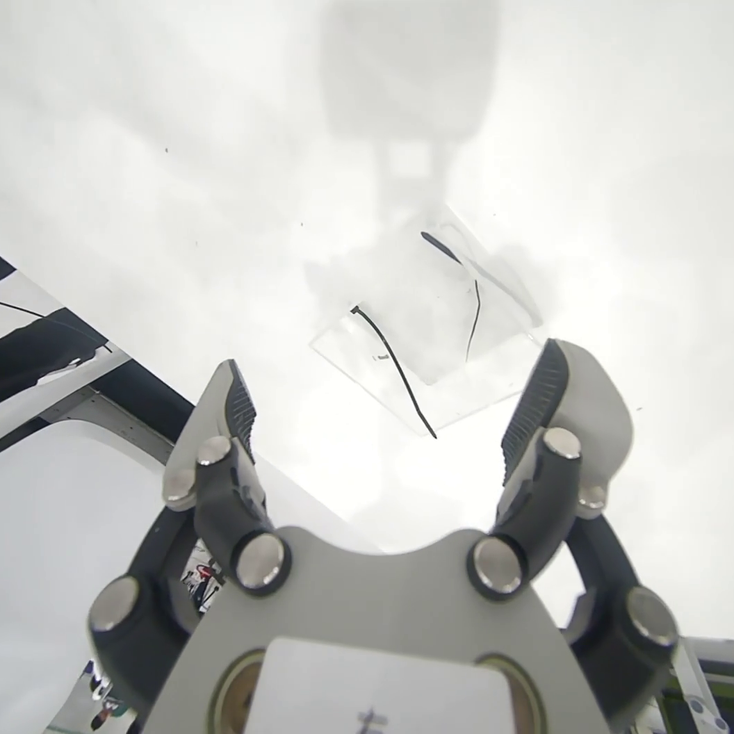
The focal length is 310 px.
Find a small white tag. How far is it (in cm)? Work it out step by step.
Pixel: (313, 687)
Edge pixels: (257, 685), (508, 685)
Size in the image = 508 - 257 = 251 px
Physical size: about 3.7 cm
Depth = focal length * physical size / size in the image = 310 * 3.7 / 251 = 4.6 cm
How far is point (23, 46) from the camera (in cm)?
14.6
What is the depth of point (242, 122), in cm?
14.8
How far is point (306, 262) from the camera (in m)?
0.184
